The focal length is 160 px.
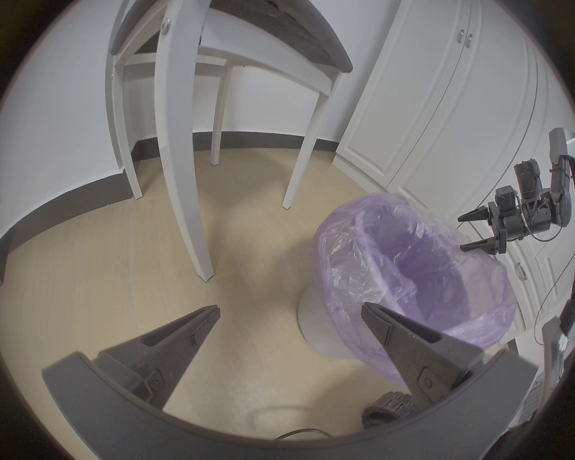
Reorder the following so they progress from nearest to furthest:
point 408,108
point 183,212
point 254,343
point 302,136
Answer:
point 183,212 < point 254,343 < point 408,108 < point 302,136

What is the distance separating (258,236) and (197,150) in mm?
576

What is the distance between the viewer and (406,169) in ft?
2.001

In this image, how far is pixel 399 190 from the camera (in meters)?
0.674

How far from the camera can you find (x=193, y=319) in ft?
0.225

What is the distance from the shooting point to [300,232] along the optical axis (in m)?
0.464

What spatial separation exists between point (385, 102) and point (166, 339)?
1028 mm

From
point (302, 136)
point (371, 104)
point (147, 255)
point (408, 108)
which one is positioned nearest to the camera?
point (147, 255)

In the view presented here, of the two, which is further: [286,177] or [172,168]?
[286,177]

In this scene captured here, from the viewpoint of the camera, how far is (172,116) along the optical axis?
8.5 centimetres

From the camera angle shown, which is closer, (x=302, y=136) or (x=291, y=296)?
(x=291, y=296)

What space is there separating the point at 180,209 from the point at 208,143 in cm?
67.9

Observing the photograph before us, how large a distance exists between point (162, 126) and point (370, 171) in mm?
918

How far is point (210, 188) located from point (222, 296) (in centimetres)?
36.3

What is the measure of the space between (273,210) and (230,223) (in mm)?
149

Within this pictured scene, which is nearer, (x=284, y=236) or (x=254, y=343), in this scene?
(x=254, y=343)

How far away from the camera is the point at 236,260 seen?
34.4 centimetres

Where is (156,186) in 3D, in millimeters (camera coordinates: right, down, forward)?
(-444, -151, 417)

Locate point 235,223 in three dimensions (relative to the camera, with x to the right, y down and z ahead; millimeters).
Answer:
(-143, -22, 416)

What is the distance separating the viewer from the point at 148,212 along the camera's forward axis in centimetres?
34.8

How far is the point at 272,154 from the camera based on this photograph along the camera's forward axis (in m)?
0.806

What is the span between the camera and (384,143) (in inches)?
25.69

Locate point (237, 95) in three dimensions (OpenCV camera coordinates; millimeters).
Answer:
(-224, -614, 539)
